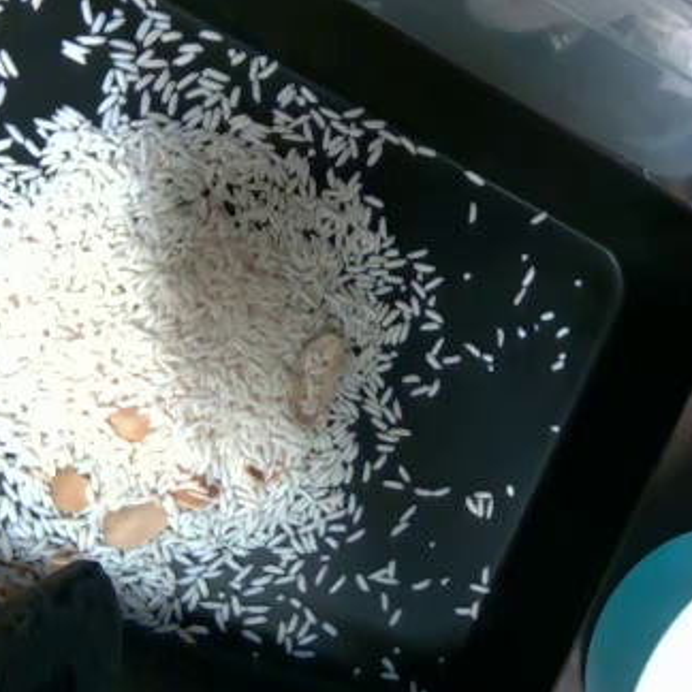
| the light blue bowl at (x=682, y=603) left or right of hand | Right. |
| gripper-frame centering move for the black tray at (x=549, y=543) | 41 mm to the right; 81 mm down. |
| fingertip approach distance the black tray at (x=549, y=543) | 101 mm. |
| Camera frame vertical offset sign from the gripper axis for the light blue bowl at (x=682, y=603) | Down. |
